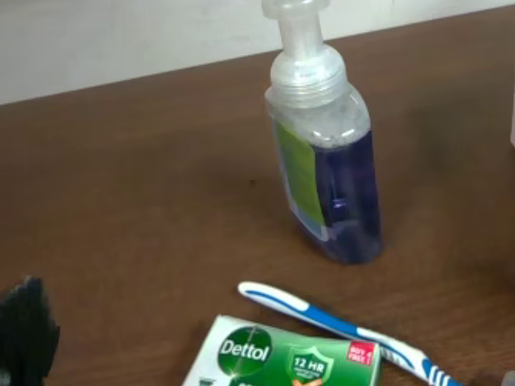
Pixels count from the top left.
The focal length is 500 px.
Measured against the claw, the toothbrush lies left.
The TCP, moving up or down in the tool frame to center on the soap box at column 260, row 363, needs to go 13.2 centimeters down.
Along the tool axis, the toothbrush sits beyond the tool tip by 15.1 centimeters.
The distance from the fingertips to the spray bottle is 17.0 centimeters.
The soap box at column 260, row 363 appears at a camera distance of 23.5 centimeters.
